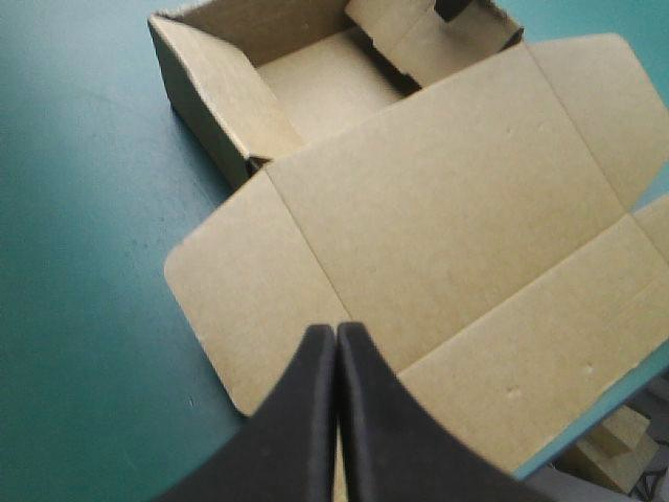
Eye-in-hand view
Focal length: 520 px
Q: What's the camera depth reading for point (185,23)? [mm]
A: Approximately 405 mm.
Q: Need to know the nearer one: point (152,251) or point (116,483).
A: It's point (116,483).
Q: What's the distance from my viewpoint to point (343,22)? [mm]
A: About 540 mm.
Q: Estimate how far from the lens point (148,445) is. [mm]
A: Roughly 350 mm.
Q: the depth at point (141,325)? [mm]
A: I'd say 391 mm.
